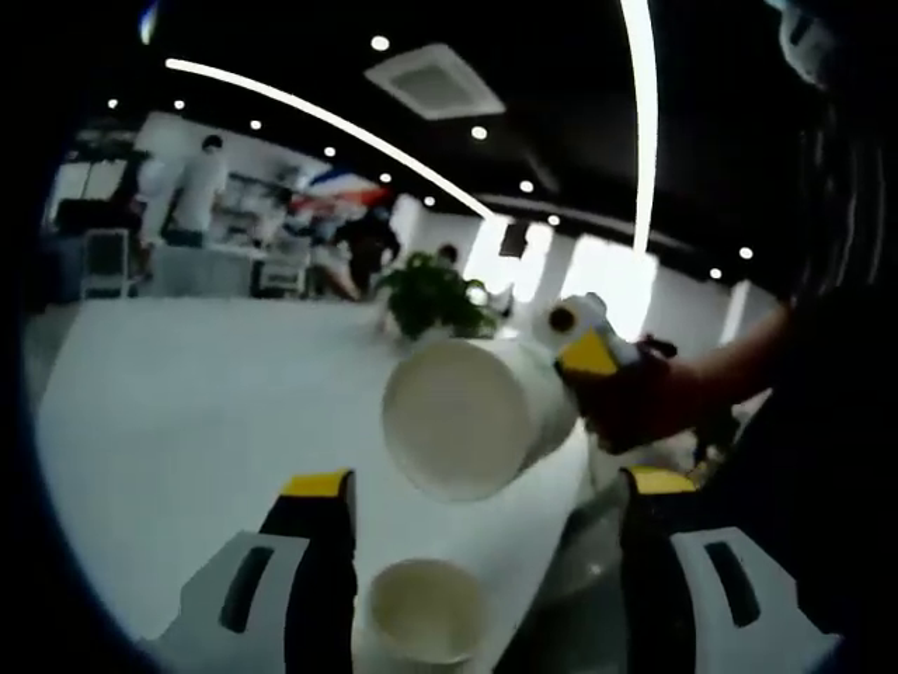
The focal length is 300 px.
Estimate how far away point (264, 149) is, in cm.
302.9
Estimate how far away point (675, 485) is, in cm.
7.9
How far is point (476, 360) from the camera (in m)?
0.09
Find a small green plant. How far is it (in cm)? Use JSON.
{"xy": [428, 294], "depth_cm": 81.0}
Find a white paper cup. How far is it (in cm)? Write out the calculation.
Pixel: (474, 407)
Opposite edges: (427, 346), (521, 471)
Span in pixels = √((521 − 427)² + (471 − 346)²) = 156 px
Actual span ≈ 5.0 cm
Distance from the camera = focal length × actual span / span in pixels = 300 × 5.0 / 156 = 9.6 cm
